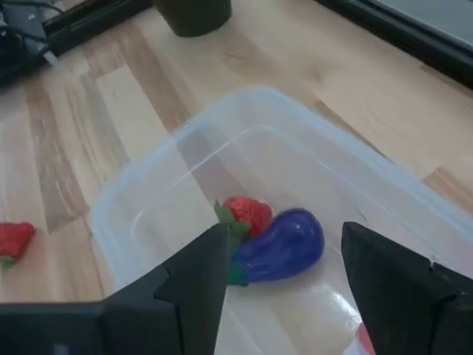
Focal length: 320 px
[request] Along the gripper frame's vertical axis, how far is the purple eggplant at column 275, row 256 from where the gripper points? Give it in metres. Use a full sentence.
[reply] The TCP, moving up or down in the end effector's frame to center on the purple eggplant at column 275, row 256, needs to go 0.046 m down.
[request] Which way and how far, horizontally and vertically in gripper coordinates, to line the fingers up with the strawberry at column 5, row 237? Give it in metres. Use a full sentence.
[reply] The alignment correction needed for the strawberry at column 5, row 237 in the end effector's frame is 0.211 m left and 0.076 m down.
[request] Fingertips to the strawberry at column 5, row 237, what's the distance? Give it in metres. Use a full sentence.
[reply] The gap between the jaw tips and the strawberry at column 5, row 237 is about 0.256 m.
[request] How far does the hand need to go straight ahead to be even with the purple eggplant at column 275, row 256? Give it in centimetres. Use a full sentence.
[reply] The purple eggplant at column 275, row 256 lies ahead of the gripper tips, along the gripper axis, by 5.5 cm.
